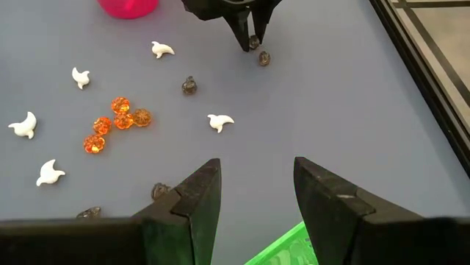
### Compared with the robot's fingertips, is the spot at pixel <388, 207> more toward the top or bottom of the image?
Bottom

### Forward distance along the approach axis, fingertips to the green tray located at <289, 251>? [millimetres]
84 millimetres

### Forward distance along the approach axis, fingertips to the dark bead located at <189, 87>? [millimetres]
234 millimetres

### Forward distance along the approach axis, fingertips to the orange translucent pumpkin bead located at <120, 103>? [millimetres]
211 millimetres

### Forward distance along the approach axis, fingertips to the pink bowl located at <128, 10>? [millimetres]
333 millimetres

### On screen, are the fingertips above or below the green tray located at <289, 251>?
Above

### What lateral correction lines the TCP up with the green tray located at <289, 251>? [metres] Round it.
Right 0.04 metres

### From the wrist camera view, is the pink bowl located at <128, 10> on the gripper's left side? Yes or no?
Yes

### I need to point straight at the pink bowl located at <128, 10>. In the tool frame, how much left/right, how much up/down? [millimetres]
Left 182 millimetres / up 106 millimetres

